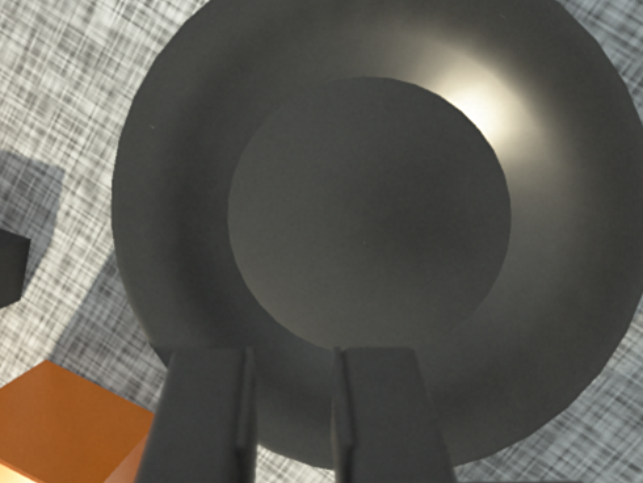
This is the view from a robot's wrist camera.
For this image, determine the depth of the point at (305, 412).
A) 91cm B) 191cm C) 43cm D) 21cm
D) 21cm
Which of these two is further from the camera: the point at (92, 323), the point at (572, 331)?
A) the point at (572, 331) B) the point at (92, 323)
B) the point at (92, 323)
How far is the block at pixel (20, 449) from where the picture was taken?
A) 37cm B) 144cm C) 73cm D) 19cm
D) 19cm
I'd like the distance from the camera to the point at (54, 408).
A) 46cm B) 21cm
B) 21cm
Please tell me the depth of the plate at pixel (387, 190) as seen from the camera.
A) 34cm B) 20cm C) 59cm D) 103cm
B) 20cm
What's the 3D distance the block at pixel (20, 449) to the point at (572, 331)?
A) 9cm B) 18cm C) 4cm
B) 18cm
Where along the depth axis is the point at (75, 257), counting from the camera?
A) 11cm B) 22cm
B) 22cm
